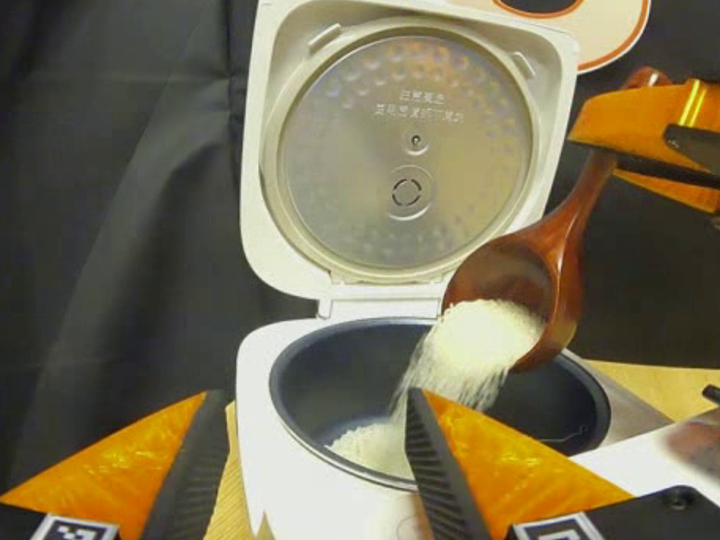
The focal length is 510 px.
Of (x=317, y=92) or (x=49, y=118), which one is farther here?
(x=49, y=118)

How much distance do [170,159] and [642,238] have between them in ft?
2.005

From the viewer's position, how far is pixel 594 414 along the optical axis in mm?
273

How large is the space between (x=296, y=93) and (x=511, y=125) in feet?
0.554

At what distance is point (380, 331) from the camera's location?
1.243 feet

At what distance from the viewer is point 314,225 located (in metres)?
0.377

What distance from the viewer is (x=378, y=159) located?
0.359 m

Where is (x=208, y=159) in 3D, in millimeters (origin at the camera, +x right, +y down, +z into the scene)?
(-209, -170, 656)

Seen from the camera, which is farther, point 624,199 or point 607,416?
point 624,199

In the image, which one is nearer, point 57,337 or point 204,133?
point 57,337

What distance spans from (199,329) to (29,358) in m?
0.257

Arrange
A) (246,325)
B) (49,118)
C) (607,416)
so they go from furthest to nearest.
(246,325) → (49,118) → (607,416)

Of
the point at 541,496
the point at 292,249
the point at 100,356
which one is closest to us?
the point at 541,496

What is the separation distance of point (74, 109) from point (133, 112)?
0.273ft

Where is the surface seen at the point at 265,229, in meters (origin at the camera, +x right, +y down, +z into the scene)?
(-0.069, -0.033, 0.361)

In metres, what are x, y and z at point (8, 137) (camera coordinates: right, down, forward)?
(-0.391, -0.151, 0.443)

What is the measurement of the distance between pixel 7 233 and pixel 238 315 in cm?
37.6

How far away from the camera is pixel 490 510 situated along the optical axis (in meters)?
0.094

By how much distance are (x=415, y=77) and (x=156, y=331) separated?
53.1 cm

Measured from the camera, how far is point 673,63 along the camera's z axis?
1.399 ft

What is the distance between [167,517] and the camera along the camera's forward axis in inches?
3.49

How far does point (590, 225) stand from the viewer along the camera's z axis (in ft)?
1.845

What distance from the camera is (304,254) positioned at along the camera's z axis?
38.4cm
